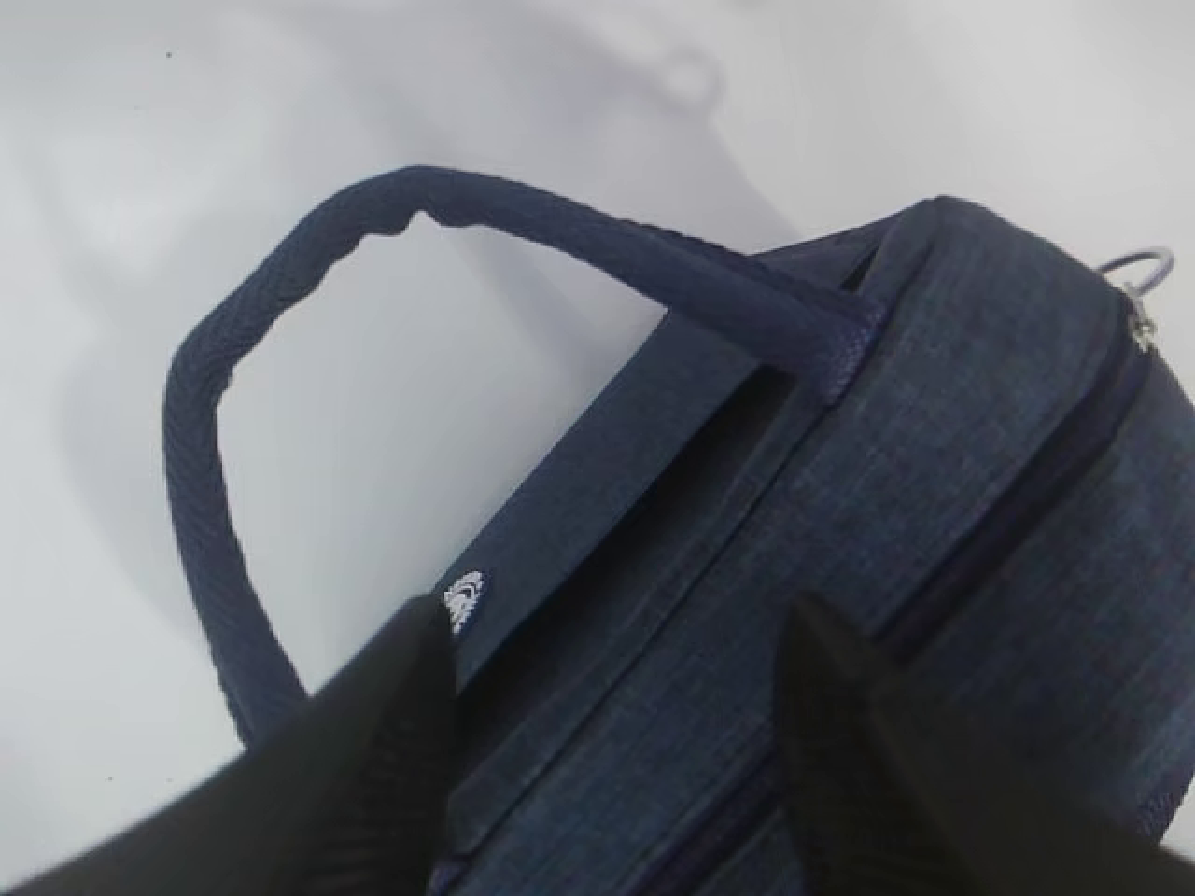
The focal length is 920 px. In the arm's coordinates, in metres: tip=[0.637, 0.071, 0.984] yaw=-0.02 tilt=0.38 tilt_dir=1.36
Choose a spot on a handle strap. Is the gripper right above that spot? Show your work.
Handle strap: pixel (807, 327)
Where the gripper would land: (599, 627)
Gap right in the picture ≈ 0.032 m
Gap up in the picture ≈ 0.051 m
Picture right, in the arm's axes = (cos(yaw), sin(yaw)) = (cos(-0.02), sin(-0.02)) = (1.000, -0.020)
Picture up, in the arm's axes = (-sin(yaw), cos(yaw)) = (0.020, 1.000)
Move = gap right * picture right + gap up * picture up = 0.032 * (1.000, -0.020) + 0.051 * (0.020, 1.000) = (0.033, 0.050) m
New position = tip + move = (0.637, 0.071) + (0.033, 0.050) = (0.670, 0.121) m
Distance to move = sqrt(0.033^2 + 0.050^2) = 0.060 m
Lined up (within 0.02 m)? 0.060 >= 0.02, so no
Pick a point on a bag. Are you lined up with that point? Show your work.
Bag: pixel (910, 419)
Where the gripper would land: (599, 627)
Gap right in the picture ≈ 0.049 m
Gap up in the picture ≈ 0.036 m
Picture right, in the arm's axes = (cos(yaw), sin(yaw)) = (cos(-0.02), sin(-0.02)) = (1.000, -0.020)
Picture up, in the arm's axes = (-sin(yaw), cos(yaw)) = (0.020, 1.000)
Move = gap right * picture right + gap up * picture up = 0.049 * (1.000, -0.020) + 0.036 * (0.020, 1.000) = (0.050, 0.035) m
New position = tip + move = (0.637, 0.071) + (0.050, 0.035) = (0.687, 0.106) m
Distance to move = sqrt(0.050^2 + 0.035^2) = 0.061 m
Lined up (within 0.02 m)? 0.061 >= 0.02, so no
